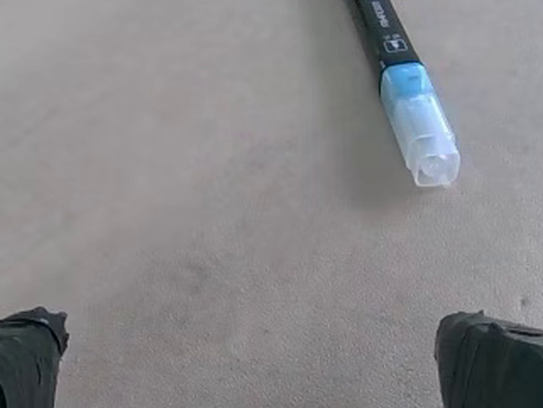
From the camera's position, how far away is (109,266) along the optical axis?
0.443 feet

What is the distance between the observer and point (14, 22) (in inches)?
8.53

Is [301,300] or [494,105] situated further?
[494,105]

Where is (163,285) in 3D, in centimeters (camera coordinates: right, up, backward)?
(-2.1, -1.6, -13.1)

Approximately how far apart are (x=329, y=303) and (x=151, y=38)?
0.362 ft

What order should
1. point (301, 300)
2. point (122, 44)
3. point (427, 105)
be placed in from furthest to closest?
point (122, 44) > point (427, 105) > point (301, 300)

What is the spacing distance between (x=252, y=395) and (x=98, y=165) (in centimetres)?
7.4

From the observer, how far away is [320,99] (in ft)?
0.558

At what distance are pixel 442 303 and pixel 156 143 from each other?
78mm

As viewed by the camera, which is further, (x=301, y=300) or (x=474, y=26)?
(x=474, y=26)

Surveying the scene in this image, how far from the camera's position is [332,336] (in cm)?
12.1

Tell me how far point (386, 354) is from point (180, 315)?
0.126 feet

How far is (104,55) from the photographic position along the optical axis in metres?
0.196

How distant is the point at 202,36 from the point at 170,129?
4.3cm

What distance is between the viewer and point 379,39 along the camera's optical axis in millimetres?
178

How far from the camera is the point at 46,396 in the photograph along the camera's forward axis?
9.2cm

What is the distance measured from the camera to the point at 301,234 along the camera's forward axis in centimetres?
13.8

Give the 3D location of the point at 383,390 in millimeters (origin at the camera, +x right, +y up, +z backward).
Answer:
(19, -31, -113)

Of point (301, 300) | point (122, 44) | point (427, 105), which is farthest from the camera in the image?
point (122, 44)

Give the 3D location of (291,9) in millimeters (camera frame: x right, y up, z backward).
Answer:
(5, 56, -203)

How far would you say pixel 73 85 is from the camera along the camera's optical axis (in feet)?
0.612

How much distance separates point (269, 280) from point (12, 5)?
154mm
